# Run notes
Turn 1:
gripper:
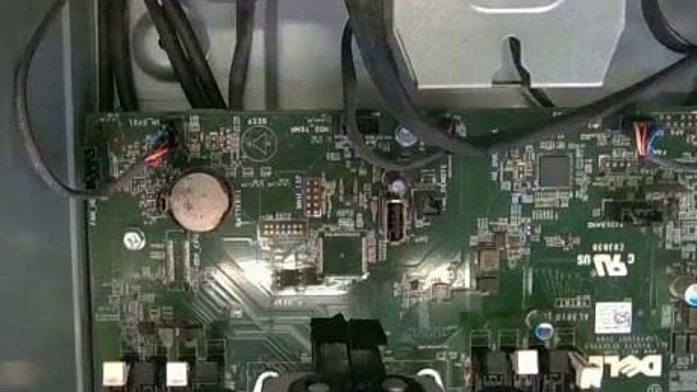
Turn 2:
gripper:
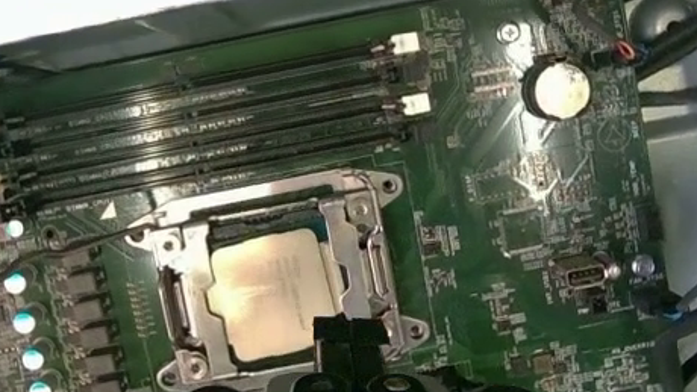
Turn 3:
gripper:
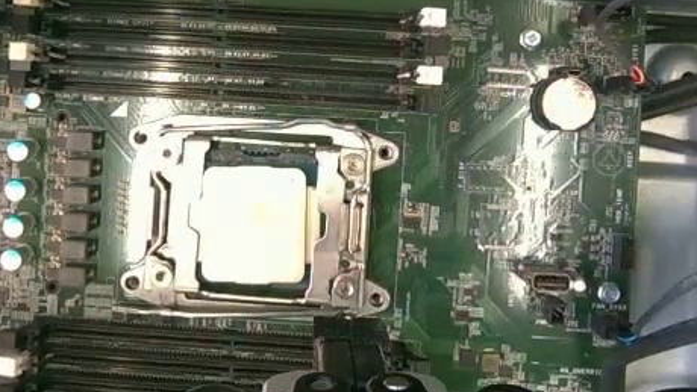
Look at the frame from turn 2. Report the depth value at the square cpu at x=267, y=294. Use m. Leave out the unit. 0.216
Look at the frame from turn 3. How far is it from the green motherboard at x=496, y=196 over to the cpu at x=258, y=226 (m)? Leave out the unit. 0.092
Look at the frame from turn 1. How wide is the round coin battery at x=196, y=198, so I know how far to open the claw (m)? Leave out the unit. 0.022
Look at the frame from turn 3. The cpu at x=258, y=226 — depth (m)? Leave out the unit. 0.224
